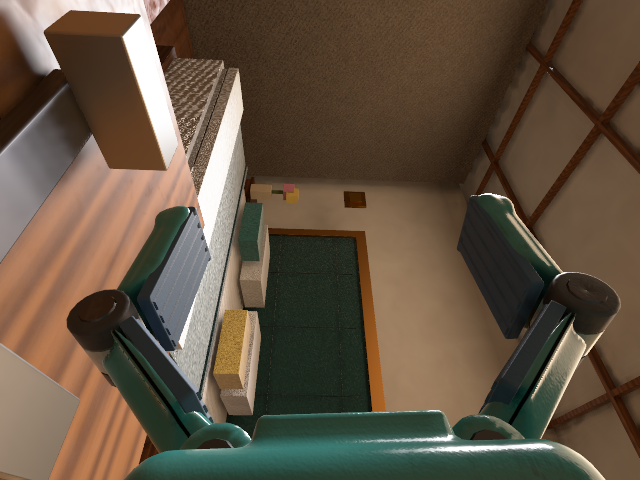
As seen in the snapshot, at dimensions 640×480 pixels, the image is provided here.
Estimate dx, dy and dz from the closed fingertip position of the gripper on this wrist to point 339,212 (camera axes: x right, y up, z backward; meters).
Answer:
(0.221, 0.314, -4.064)

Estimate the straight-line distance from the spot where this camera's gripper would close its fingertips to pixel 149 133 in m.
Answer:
0.219

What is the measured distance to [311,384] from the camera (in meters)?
2.723

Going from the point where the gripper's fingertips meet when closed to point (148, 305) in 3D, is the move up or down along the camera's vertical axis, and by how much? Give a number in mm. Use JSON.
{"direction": "down", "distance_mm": 23}

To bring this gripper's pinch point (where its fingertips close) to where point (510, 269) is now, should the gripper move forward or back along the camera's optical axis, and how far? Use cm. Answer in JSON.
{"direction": "back", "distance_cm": 3.4}

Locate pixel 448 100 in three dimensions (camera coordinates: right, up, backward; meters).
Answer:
(1.269, 1.377, -3.579)

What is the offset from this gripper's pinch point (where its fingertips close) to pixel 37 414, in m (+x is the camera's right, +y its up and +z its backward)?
(-0.130, -0.083, -0.025)

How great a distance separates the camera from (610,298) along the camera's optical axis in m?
0.088

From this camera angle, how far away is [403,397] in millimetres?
2881

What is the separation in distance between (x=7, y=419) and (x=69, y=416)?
0.141 feet

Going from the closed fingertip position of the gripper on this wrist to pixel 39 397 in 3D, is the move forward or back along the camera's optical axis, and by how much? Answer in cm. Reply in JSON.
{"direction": "forward", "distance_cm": 2.6}

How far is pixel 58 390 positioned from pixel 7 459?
3.3 centimetres

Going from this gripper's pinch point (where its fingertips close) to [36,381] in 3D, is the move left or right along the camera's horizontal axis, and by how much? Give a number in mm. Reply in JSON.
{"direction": "left", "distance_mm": 130}

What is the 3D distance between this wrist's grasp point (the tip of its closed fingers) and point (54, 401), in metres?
0.159

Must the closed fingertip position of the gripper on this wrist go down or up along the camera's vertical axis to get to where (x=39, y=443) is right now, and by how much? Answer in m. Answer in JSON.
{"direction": "down", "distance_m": 0.097}

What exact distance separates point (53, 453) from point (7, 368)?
5.8cm

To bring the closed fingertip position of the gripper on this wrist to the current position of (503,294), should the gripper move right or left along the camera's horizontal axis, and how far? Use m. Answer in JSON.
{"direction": "right", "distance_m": 0.050}

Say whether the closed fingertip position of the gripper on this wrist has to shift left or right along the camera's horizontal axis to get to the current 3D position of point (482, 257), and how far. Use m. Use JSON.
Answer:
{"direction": "right", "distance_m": 0.049}

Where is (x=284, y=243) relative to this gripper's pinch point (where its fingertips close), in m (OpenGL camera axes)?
(-0.358, -0.040, -3.469)

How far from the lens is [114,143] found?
29.2cm
